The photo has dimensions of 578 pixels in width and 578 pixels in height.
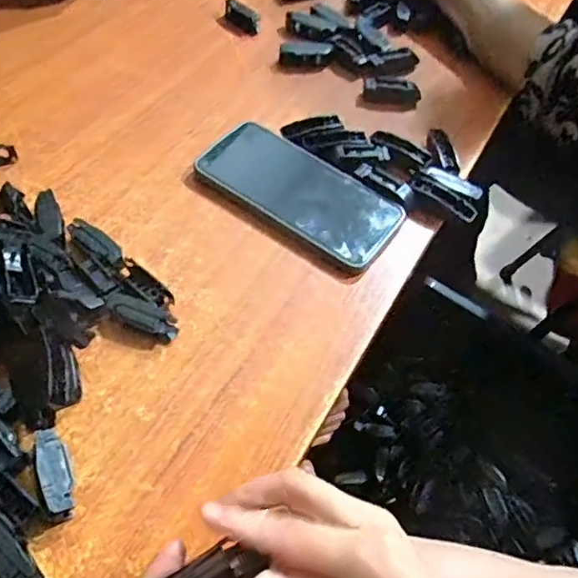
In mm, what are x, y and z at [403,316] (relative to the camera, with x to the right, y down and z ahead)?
(164, 39, 803)

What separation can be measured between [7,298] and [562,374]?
2.191ft

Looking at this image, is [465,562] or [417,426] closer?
[465,562]

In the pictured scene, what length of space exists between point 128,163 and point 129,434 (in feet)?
0.770

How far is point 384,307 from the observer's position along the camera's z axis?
0.406m

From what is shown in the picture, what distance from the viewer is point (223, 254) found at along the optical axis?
424 millimetres

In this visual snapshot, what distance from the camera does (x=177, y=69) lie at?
0.543m

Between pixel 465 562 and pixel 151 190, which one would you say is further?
pixel 151 190

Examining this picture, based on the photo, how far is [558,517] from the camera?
2.449 ft

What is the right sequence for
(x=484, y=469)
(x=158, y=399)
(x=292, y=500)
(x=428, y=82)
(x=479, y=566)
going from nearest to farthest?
(x=292, y=500) → (x=158, y=399) → (x=479, y=566) → (x=428, y=82) → (x=484, y=469)

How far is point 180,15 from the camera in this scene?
598mm

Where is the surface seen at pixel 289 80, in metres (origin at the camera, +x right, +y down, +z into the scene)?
(0.000, -0.204, 0.547)

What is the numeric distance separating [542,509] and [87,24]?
2.658 ft

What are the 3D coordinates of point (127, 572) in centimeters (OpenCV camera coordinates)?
(-8.5, 15.0, 29.7)

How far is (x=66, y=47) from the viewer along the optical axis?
55.2 cm

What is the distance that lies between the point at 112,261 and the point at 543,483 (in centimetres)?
65.2

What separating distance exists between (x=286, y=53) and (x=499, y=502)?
0.608 metres

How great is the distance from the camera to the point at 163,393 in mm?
356

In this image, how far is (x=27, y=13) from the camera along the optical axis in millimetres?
582

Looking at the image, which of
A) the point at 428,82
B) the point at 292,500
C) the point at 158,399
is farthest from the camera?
the point at 428,82

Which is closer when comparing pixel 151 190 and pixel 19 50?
pixel 151 190

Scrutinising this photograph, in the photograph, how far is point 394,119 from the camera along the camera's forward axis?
525 mm

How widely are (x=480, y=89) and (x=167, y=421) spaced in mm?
438
